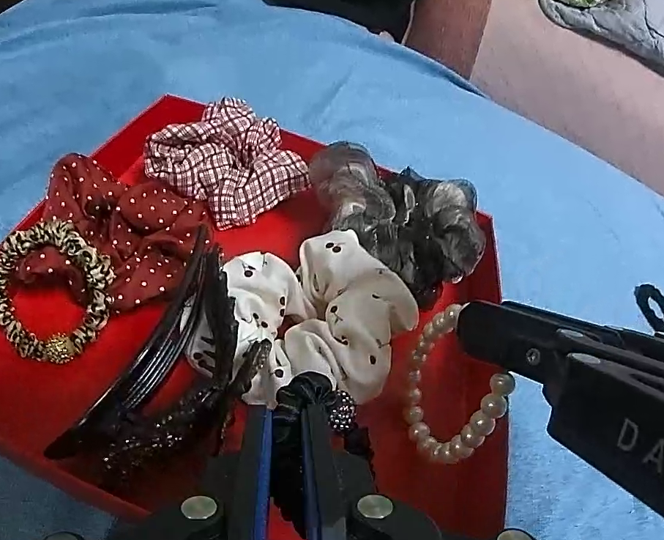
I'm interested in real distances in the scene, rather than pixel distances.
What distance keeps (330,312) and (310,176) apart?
0.278 ft

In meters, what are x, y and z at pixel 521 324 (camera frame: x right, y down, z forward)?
(0.058, 0.015, 0.127)

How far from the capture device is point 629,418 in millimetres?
64

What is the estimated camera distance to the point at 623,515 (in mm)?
192

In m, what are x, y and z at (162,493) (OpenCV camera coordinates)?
(-0.061, 0.081, 0.141)

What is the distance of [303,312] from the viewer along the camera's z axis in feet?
0.641

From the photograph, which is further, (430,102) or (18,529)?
(430,102)

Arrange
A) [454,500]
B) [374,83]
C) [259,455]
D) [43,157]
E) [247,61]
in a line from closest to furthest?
[259,455] → [454,500] → [43,157] → [247,61] → [374,83]

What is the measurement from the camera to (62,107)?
0.959ft

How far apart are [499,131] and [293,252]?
1.239 ft

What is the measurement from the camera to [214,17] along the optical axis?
1.571 feet

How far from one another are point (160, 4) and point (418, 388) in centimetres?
53.5

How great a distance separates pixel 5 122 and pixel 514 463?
41.0 centimetres

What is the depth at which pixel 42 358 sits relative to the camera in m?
0.157

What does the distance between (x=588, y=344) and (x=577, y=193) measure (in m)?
0.439

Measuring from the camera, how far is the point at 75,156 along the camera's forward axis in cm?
18.4

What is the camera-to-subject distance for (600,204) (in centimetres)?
46.6

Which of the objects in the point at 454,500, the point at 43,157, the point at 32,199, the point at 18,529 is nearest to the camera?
the point at 18,529

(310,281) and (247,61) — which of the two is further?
(247,61)

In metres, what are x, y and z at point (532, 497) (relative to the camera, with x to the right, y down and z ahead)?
(0.104, 0.112, 0.190)

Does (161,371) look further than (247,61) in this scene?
No

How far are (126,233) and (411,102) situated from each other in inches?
14.62

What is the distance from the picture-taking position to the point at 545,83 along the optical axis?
0.588 m
